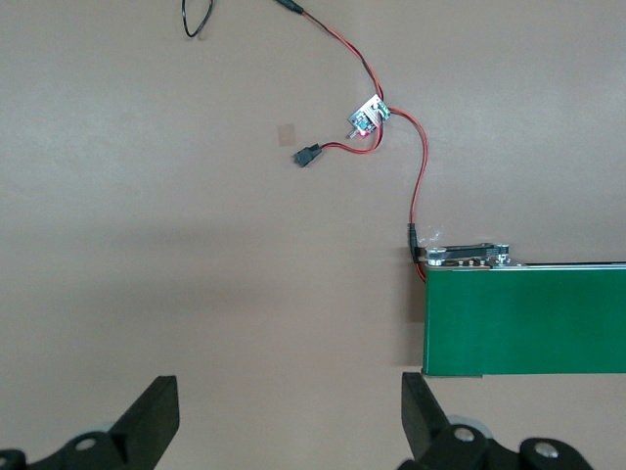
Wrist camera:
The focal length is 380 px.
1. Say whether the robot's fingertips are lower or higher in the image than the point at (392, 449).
higher
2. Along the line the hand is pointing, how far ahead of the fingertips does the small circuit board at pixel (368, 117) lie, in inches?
14.8 in
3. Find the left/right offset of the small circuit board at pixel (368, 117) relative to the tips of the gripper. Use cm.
right: 8.2 cm
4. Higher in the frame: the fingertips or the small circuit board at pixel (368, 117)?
the small circuit board at pixel (368, 117)
